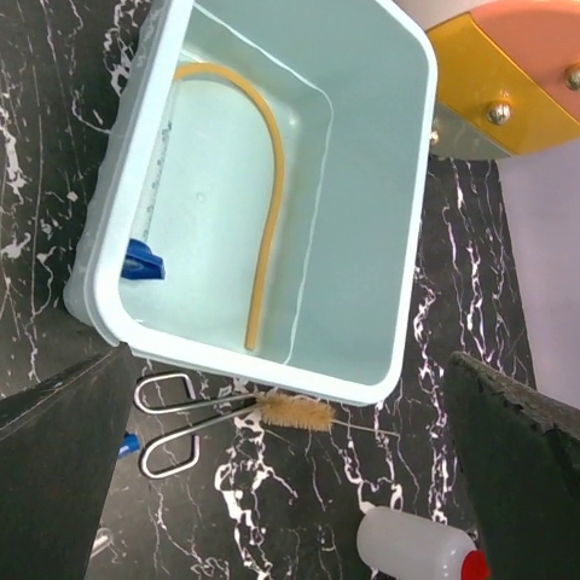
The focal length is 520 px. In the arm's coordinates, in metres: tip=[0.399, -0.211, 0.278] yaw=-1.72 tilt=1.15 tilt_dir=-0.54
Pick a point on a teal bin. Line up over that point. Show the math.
Teal bin: at (332, 57)
Where the gripper would land: (38, 358)
Error right in the picture ≈ 0.189 m
Error up in the picture ≈ 0.248 m
Picture right, in the arm's axes = (cos(yaw), sin(yaw)) = (cos(-1.72), sin(-1.72)) = (-0.149, -0.989)
Picture up, in the arm's axes = (-sin(yaw), cos(yaw)) = (0.989, -0.149)
Move = error right × picture right + error up × picture up = 0.189 × (-0.149, -0.989) + 0.248 × (0.989, -0.149) = (0.217, -0.224) m
Target = tip + move = (0.399, -0.211) + (0.217, -0.224) = (0.616, -0.435) m
Length of the move = √(0.217² + (-0.224)²) = 0.312 m
Already lined up (within 0.02 m)? 0.312 ≥ 0.02, so no
